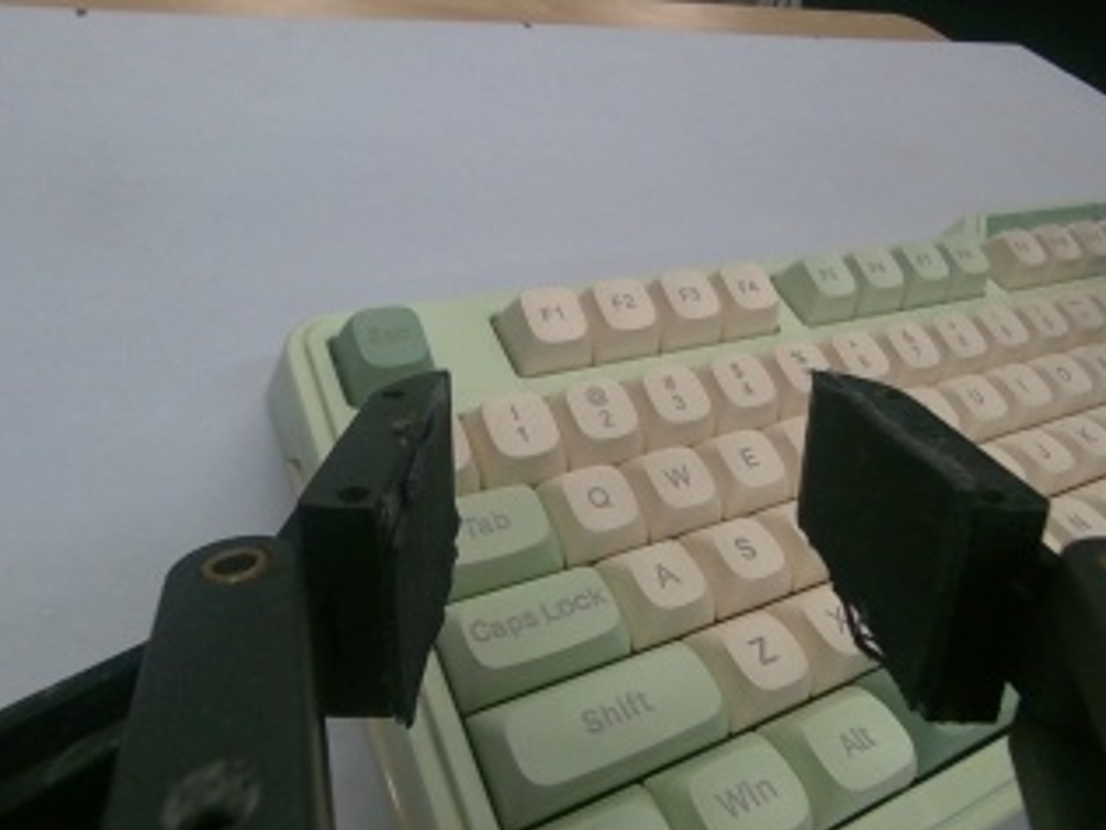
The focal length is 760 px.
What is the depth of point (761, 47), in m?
0.434
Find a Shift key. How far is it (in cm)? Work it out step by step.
Location: (582, 737)
Opposite edges: (484, 777), (716, 690)
Apparent size = √((716 - 484)² + (777 - 690)²) = 248 px
Physical size ≈ 4.0 cm
Distance from the camera = focal length · physical size / apparent size = 760 · 4.0 / 248 = 12.3 cm
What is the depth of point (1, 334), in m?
0.185
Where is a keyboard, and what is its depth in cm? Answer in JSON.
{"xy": [659, 702], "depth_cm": 12.2}
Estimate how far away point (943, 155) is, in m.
0.384
